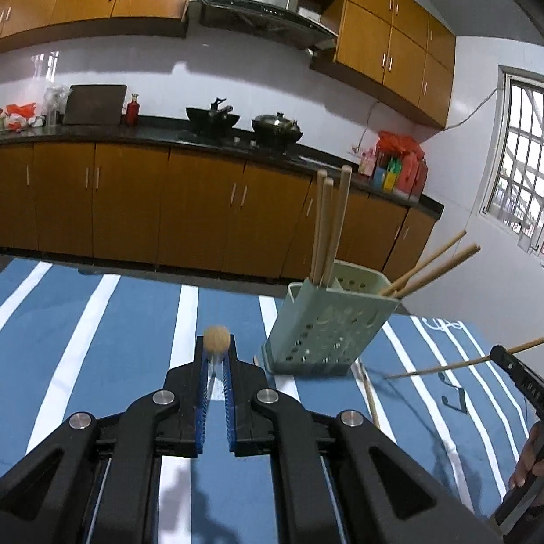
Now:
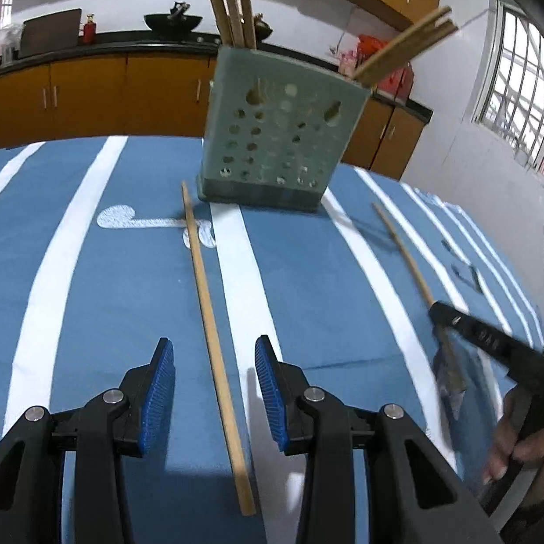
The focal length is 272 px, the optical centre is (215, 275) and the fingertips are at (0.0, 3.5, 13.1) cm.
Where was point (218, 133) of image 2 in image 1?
[291, 335]
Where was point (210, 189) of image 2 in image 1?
[276, 367]
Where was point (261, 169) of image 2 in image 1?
[314, 355]
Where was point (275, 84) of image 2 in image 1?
[337, 308]
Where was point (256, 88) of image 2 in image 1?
[325, 312]
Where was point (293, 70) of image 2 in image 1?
[353, 299]
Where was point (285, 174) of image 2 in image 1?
[330, 356]
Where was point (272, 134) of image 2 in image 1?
[328, 336]
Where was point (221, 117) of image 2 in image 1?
[297, 328]
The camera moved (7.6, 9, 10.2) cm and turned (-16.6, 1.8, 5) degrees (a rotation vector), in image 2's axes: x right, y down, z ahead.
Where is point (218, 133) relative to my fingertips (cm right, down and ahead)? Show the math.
Match in image 1: (291, 335)
Lens distortion: too large to triangulate
Depth by eye ≈ 19.7 cm
Right of the camera ≈ 0.3 cm
Down from the camera ≈ -11.4 cm
From the fingertips = (right, down, depth) - fingertips = (0.3, -11.4, 19.7) - (0.0, 3.5, 13.1) = (0.3, -14.9, 6.6) cm
Between the fingers? no
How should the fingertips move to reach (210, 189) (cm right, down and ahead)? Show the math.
Match in image 1: (276, 367)
Lens distortion: too large to triangulate
Depth by eye ≈ 24.0 cm
Right of the camera ≈ -0.5 cm
Down from the camera ≈ -7.9 cm
From the fingertips = (right, down, depth) - fingertips = (-0.5, -7.9, 24.0) - (0.0, 3.5, 13.1) = (-0.5, -11.4, 10.9) cm
Between the fingers? no
